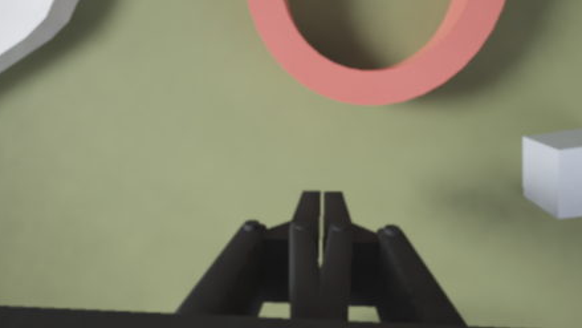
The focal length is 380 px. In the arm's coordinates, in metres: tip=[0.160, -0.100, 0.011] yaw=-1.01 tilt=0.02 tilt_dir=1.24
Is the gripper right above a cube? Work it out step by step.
Cube: pixel (580, 171)
Where the gripper would land: (323, 181)
Error right in the picture ≈ 0.107 m
Error up in the picture ≈ 0.018 m
Picture right, in the arm's axes = (cos(yaw), sin(yaw)) = (cos(-1.01), sin(-1.01)) = (0.532, -0.847)
Picture up, in the arm's axes = (-sin(yaw), cos(yaw)) = (0.847, 0.532)
Move = error right × picture right + error up × picture up = 0.107 × (0.532, -0.847) + 0.018 × (0.847, 0.532) = (0.072, -0.081) m
Target = tip + move = (0.160, -0.100) + (0.072, -0.081) = (0.232, -0.181) m
Distance to move = √(0.072² + (-0.081)²) = 0.108 m
Lined up (within 0.02 m)? 0.108 ≥ 0.02, so no
